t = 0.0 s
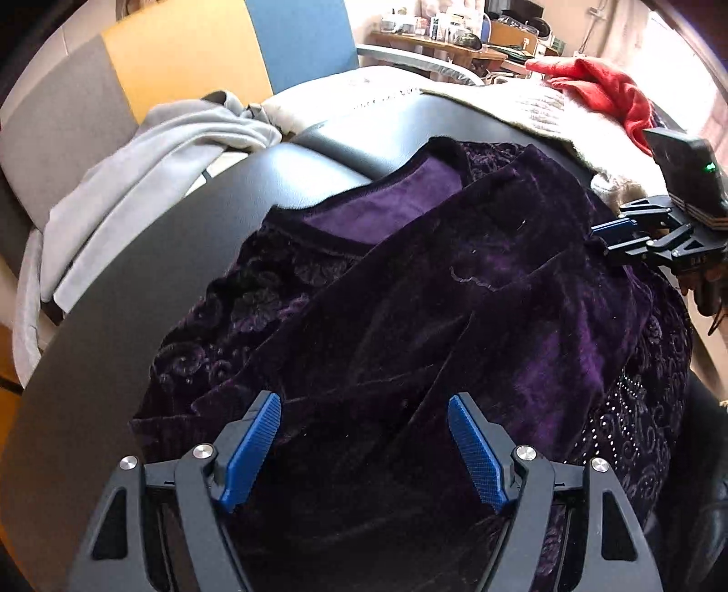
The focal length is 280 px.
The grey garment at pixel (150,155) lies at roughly 0.325 m from the camera.
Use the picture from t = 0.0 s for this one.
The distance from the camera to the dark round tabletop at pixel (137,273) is 0.189 m.
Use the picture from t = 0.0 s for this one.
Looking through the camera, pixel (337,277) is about 0.173 m away.
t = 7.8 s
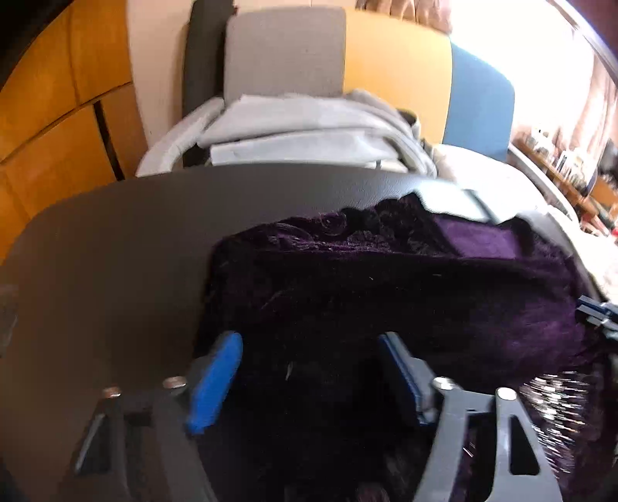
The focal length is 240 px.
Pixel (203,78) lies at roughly 0.550 m from the camera.
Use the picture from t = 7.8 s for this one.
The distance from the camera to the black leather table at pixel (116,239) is 0.195 m.
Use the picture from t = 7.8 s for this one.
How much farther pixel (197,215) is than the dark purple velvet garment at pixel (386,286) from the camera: 0.073 m.
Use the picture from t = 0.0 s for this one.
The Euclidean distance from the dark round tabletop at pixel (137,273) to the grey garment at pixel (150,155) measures 0.330 m.
